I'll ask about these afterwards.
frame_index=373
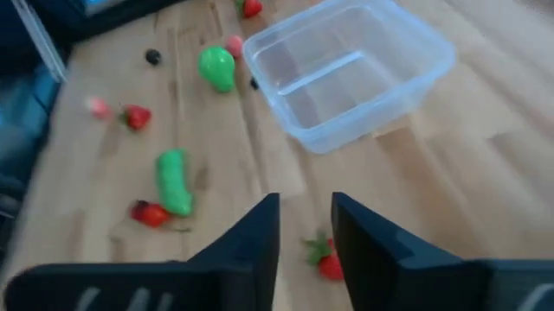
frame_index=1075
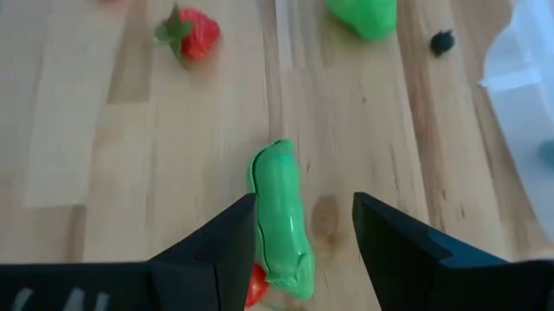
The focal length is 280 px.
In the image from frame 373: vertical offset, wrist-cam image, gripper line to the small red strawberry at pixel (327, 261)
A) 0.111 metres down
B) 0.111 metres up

A) 0.111 metres down

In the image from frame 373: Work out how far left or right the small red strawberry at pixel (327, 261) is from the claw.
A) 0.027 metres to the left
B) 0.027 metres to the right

B) 0.027 metres to the right

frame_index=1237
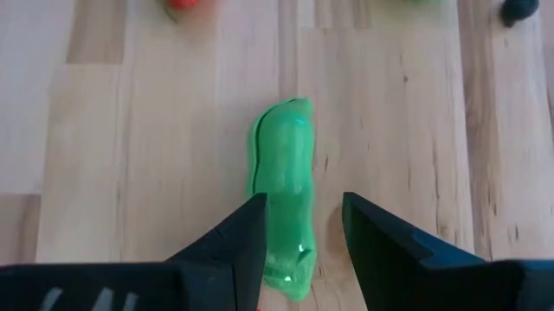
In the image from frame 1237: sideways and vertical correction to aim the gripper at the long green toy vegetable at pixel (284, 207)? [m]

0.010 metres to the left and 0.004 metres down

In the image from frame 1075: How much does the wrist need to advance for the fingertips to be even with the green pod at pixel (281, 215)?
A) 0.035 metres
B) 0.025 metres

A) 0.035 metres

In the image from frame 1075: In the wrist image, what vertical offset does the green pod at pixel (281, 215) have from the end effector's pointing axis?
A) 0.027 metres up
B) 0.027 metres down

B) 0.027 metres down

